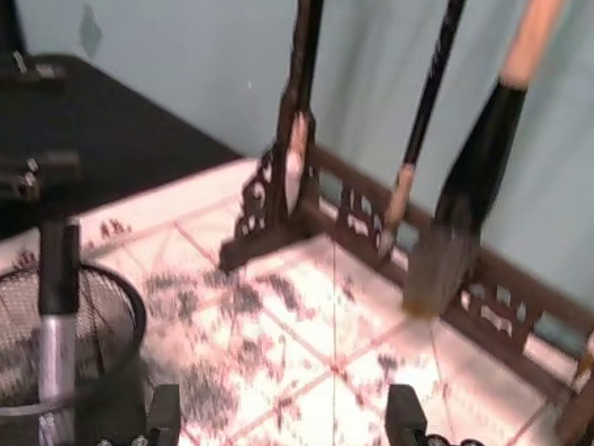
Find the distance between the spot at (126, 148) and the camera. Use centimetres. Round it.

That's 54 cm.

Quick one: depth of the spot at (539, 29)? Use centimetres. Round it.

21 cm, roughly.

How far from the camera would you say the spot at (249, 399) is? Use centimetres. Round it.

Depth: 31 cm.

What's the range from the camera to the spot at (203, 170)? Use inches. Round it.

Maybe 20 in.

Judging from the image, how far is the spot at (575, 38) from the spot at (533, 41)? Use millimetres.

I'd say 139 mm.

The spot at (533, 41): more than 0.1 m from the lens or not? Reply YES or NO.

YES

